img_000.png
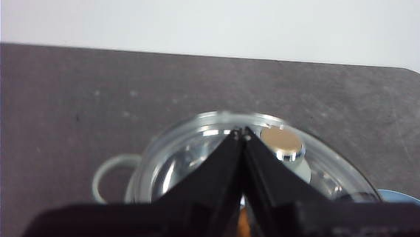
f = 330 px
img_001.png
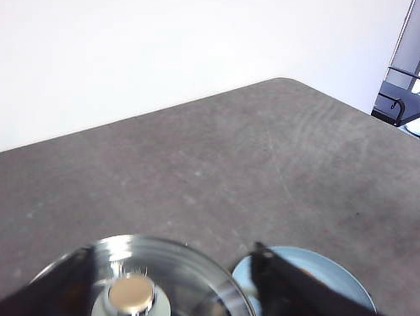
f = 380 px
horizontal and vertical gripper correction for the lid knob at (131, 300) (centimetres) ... 3.5 left, 13.4 down
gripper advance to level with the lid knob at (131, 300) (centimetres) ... 14.7
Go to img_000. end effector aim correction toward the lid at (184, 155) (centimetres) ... 6.2 left, 14.2 down
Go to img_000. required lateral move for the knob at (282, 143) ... right
